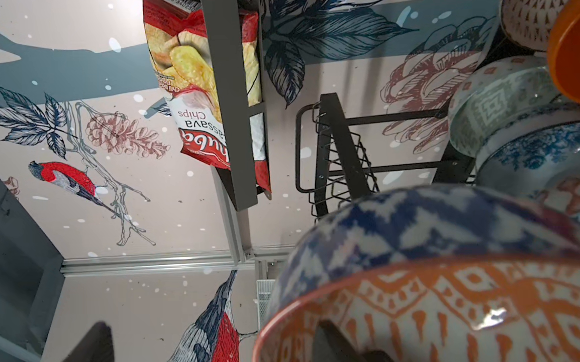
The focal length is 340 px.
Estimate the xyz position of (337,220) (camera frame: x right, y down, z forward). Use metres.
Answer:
(0.012, 0.010, 0.106)

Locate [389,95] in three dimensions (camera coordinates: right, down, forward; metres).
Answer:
(0.166, -0.143, 0.634)

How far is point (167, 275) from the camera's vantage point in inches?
37.11

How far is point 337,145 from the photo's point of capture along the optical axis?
364mm

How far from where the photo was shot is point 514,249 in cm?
8.5

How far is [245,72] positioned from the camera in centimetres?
36.6

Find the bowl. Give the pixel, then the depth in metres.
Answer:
(489, 343), 0.162 metres

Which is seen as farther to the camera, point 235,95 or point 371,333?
point 235,95

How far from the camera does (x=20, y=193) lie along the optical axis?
2.314 feet

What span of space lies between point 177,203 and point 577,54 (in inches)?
27.97

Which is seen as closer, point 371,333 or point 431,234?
point 431,234

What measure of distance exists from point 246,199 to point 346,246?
1.459 feet

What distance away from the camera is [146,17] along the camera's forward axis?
1.232ft

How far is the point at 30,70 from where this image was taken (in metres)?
0.49

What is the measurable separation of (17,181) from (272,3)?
0.68 meters

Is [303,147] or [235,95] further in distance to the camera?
[303,147]

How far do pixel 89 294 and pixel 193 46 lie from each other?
2.728 feet

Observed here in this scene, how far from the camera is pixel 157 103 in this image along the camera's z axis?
0.58m
